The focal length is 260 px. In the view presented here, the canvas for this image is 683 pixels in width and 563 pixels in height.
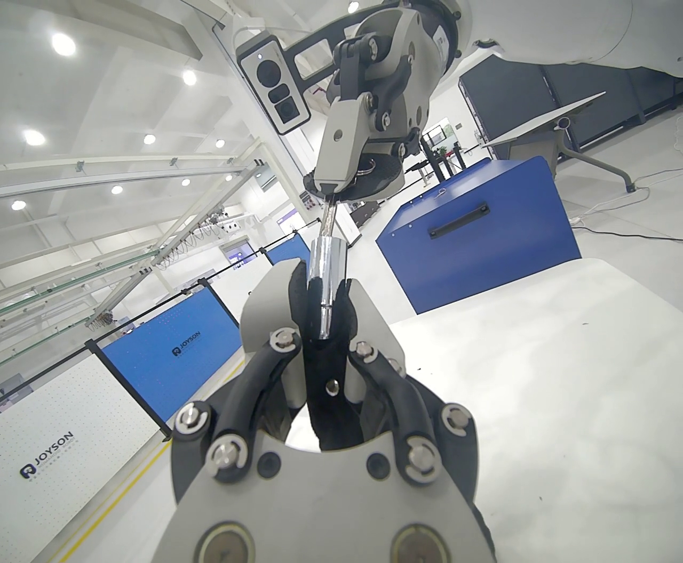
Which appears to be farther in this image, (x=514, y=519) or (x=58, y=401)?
(x=58, y=401)

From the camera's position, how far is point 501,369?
378 mm

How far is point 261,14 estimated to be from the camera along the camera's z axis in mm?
3720

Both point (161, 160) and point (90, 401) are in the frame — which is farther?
point (161, 160)

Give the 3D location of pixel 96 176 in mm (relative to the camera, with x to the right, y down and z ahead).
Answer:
(-3461, -1642, 3617)

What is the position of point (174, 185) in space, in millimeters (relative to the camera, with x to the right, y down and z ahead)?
(-3336, -2202, 5458)

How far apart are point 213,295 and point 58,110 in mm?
3034

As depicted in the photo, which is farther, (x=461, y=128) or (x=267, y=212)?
(x=267, y=212)

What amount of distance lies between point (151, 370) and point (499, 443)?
11.911 ft

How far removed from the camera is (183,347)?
127.74 inches

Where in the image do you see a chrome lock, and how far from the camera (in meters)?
(327,266), 0.124 meters

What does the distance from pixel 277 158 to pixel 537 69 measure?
4107 millimetres

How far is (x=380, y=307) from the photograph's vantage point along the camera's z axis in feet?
7.884

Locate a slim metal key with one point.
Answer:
(327,218)

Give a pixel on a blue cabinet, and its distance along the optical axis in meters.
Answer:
[481, 214], 0.573 meters

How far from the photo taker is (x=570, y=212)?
1.984 m

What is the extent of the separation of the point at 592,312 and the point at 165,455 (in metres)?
3.015

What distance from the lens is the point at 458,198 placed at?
0.599 metres

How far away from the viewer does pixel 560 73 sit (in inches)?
103.71

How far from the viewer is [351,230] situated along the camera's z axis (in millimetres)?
6251
